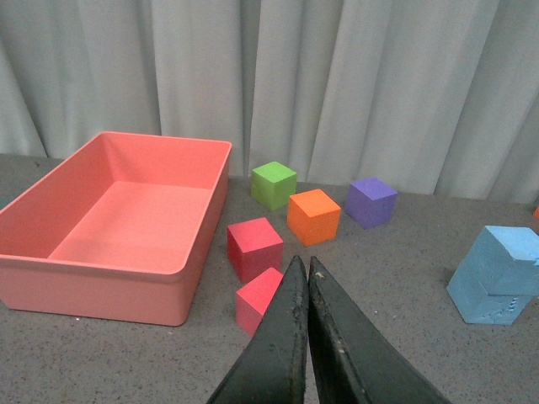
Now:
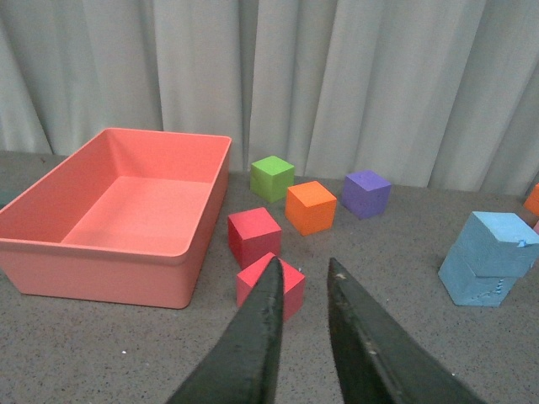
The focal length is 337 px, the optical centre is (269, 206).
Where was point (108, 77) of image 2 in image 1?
[104, 78]
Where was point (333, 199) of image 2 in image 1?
[337, 209]
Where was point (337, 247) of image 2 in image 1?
[341, 259]
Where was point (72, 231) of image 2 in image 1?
[64, 241]
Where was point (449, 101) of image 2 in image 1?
[457, 106]
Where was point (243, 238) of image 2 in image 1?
[244, 251]
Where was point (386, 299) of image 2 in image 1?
[393, 316]
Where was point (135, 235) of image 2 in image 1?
[130, 244]
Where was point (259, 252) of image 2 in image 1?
[260, 267]
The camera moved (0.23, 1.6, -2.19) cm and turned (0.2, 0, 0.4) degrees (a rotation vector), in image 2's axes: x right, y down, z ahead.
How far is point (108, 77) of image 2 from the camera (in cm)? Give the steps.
In image 1: (104, 78)
Lens distortion: small
Corrected for the turn = (104, 78) rotated by (-0.2, 0, -0.4) degrees = (103, 80)
Parallax in x = 103 - 108 = -5 px, too small to triangulate
Depth by eye ≈ 63.6 cm
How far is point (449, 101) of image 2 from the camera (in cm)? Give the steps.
In image 1: (457, 106)
Lens distortion: small
Corrected for the turn = (457, 106) rotated by (-0.2, 0, -0.4) degrees = (456, 106)
Parallax in x = 456 - 449 = 7 px, too small to triangulate
Depth by eye ≈ 61.5 cm
